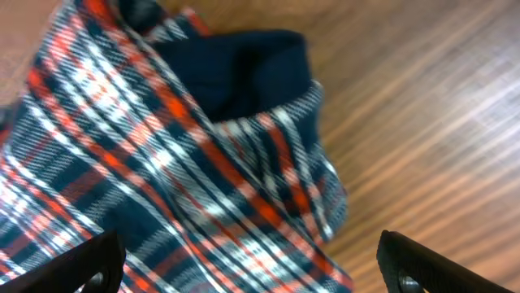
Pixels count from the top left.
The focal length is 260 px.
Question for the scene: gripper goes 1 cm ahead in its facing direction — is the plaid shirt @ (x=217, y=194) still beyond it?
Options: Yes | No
Yes
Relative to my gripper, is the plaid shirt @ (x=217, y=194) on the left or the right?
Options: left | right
left
